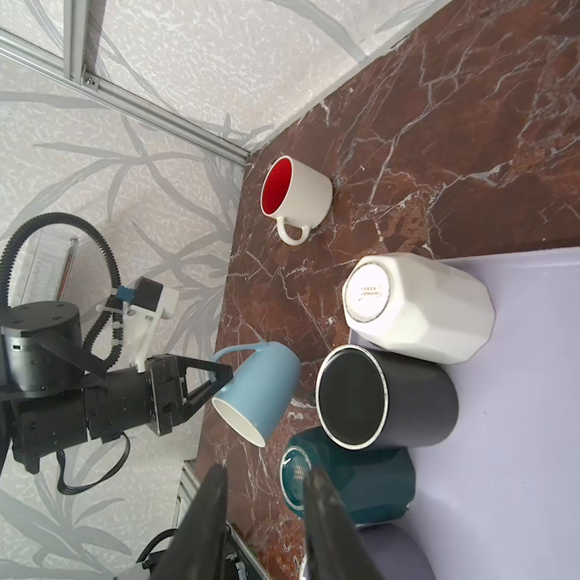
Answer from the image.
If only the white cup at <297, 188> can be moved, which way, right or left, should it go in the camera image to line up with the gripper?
Left
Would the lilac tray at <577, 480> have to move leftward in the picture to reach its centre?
Yes
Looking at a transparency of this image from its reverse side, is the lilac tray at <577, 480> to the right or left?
Left
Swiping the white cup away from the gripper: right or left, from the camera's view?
Right
